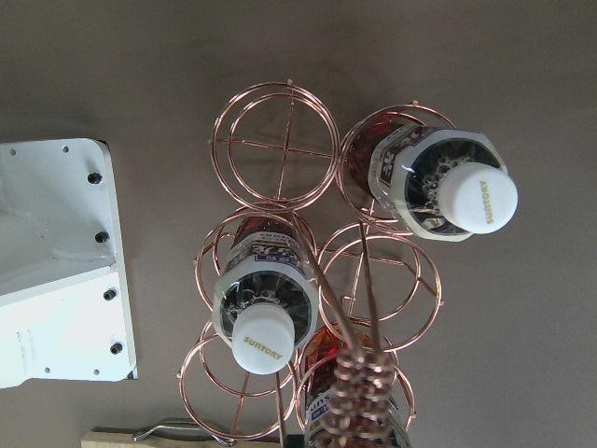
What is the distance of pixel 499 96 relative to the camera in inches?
14.84

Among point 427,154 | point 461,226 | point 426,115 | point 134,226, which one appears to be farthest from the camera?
point 134,226

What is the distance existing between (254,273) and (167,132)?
24.1 centimetres

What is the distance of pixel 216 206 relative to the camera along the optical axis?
1.407ft

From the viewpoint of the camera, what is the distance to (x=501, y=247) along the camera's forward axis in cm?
39.9

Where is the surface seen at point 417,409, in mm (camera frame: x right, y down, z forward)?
(120, 185, 438)

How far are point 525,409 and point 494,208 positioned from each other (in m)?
0.328

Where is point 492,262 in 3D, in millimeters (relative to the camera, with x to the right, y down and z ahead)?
(180, 34, 403)

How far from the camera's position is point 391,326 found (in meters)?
0.427

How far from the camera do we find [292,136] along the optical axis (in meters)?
0.407

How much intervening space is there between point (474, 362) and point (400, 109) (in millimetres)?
252

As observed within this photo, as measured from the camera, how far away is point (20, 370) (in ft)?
1.501

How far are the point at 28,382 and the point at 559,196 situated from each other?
591mm

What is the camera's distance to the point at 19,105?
17.29 inches

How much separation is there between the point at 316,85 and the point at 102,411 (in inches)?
16.70

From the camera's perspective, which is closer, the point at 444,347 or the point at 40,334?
the point at 444,347

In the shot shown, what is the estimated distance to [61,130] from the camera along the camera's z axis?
0.438 m

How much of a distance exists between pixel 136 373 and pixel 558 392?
0.431m

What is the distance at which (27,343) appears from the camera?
18.24 inches

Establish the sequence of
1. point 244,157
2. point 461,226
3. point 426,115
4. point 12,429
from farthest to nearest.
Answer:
point 12,429
point 244,157
point 426,115
point 461,226

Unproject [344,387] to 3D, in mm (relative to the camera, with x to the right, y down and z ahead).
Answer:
(15, 54, 145)

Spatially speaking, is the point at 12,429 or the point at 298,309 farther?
the point at 12,429
